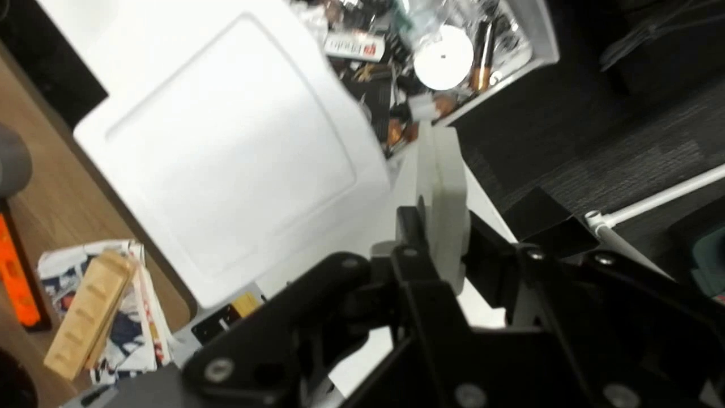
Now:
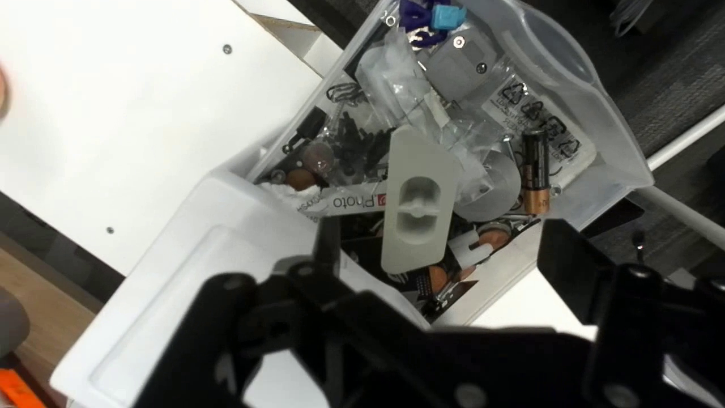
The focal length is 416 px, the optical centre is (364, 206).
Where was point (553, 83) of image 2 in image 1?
out of view
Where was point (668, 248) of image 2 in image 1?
hidden
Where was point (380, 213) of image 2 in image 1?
[362, 63]
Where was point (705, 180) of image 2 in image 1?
[665, 244]
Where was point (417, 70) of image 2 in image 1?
out of view
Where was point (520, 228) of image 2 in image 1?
[462, 100]
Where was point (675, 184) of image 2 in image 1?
[638, 241]
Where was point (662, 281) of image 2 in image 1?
on the gripper
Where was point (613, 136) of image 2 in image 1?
[539, 26]
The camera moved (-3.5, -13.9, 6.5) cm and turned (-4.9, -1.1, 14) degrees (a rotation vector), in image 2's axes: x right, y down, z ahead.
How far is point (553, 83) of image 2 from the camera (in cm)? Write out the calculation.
Same point in image 1: out of view, so can't triangulate
Depth ~ 20.8 cm
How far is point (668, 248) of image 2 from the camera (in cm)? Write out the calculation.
Same point in image 1: hidden, so can't triangulate
Depth ~ 121.9 cm
